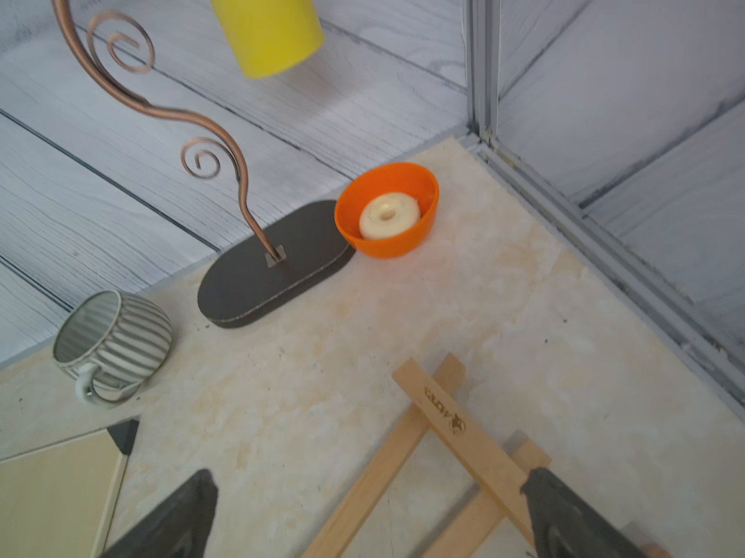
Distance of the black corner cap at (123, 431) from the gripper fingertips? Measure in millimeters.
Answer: around 354 millimeters
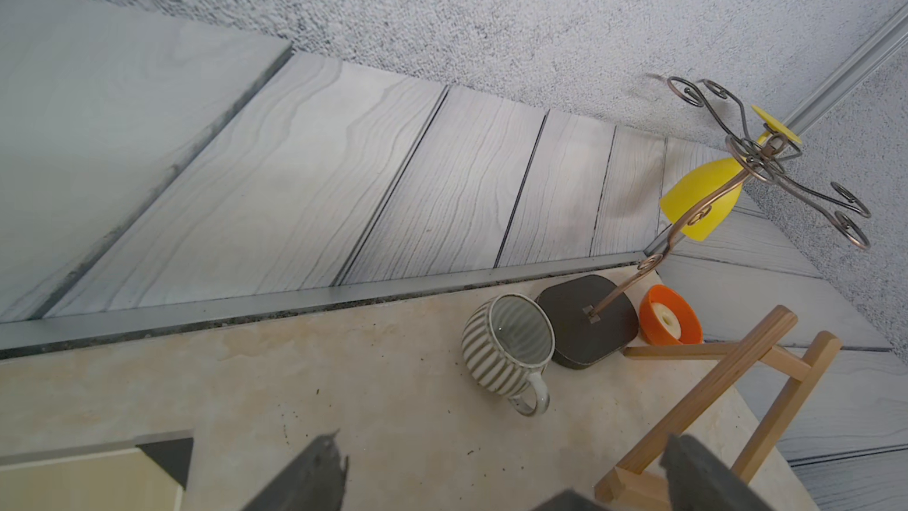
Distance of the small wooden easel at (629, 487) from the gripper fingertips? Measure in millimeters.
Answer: around 380 millimeters
